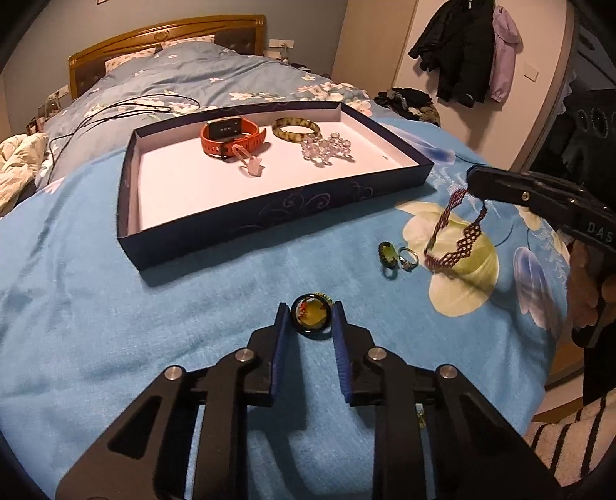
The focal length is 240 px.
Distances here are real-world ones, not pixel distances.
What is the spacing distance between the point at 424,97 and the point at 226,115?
1690 millimetres

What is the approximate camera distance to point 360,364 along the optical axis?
77 mm

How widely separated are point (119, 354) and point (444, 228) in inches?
11.03

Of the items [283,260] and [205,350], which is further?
[283,260]

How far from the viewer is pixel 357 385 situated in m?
0.068

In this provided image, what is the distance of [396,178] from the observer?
209mm

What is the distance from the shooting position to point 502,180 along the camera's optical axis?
0.350 feet

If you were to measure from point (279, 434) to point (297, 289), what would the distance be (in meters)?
0.086

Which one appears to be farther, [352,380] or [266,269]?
[266,269]

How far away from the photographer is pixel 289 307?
0.135 metres

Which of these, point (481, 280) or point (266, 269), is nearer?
point (266, 269)

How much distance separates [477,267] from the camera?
7.18 inches

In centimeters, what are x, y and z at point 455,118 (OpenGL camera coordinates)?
(103.4, 92.7, -125.2)

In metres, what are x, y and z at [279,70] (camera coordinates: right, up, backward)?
(-0.146, 0.875, -0.910)

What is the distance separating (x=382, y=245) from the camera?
0.553 feet

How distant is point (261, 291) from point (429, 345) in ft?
0.371

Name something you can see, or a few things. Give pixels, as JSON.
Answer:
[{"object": "pale wardrobe", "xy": [377, 39]}]

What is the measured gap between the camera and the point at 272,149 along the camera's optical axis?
0.242 meters
